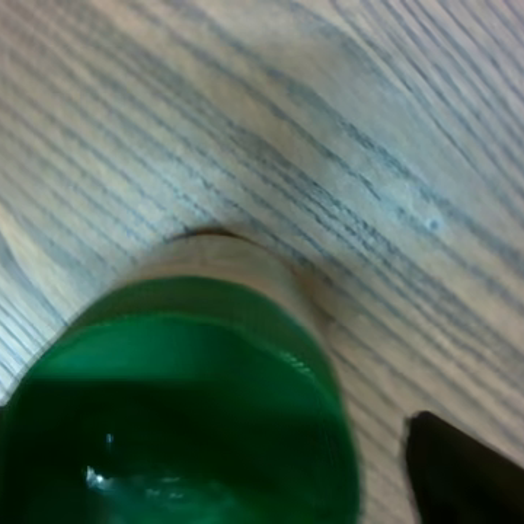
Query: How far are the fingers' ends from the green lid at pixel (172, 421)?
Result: Measured from the fingertips, the green lid at pixel (172, 421) is 1.1 in away.
